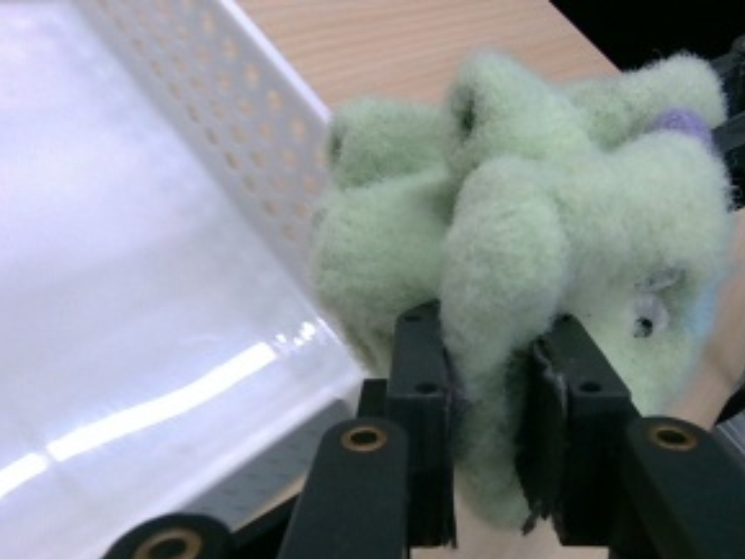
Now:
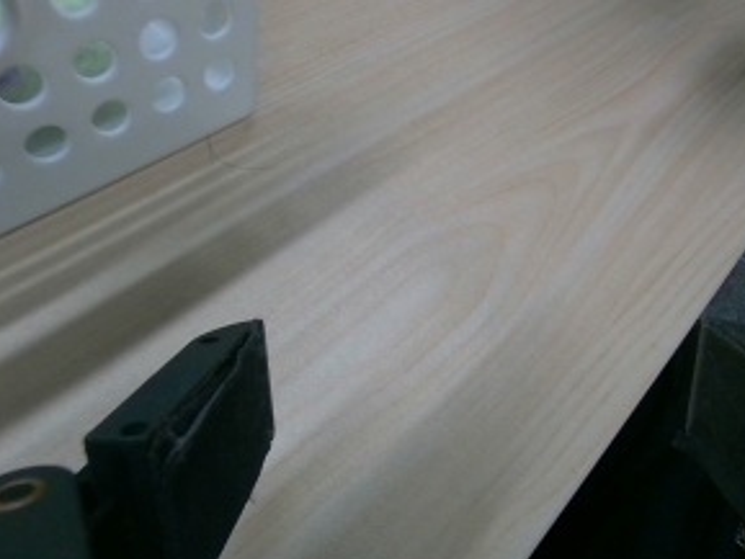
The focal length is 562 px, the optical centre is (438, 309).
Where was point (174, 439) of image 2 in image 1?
on the gripper
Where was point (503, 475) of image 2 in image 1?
out of view
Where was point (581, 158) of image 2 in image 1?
hidden
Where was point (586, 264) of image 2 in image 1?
hidden
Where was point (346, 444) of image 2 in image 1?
out of view
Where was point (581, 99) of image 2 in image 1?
hidden
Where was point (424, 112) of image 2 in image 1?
hidden
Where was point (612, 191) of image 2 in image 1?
hidden
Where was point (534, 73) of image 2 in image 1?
hidden
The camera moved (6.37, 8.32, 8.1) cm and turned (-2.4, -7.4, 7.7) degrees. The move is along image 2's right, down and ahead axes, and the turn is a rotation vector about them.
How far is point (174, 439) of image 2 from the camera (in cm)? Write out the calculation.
In image 1: it moves with the camera, so can't triangulate
Depth by eye ≈ 6.5 cm
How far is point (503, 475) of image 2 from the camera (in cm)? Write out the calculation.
In image 1: out of view, so can't triangulate
Depth by eye ≈ 13.2 cm
